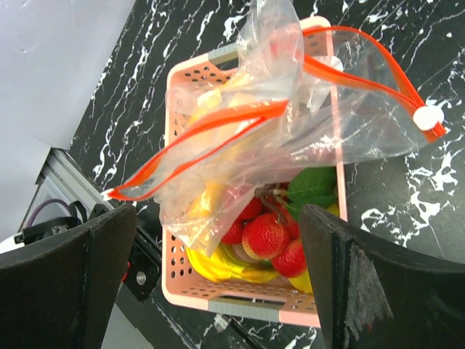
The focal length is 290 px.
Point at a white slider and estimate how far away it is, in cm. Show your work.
Position in the image: (427, 118)
Opposite edges: (422, 107), (435, 127)
Apparent span = √((435 − 422)² + (127 − 107)²) = 24 px
Real span ≈ 1.6 cm
Depth = focal length × real span / apparent span = 290 × 1.6 / 24 = 19.3 cm
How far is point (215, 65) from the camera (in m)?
0.356
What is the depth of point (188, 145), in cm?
17.7
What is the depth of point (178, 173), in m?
0.194
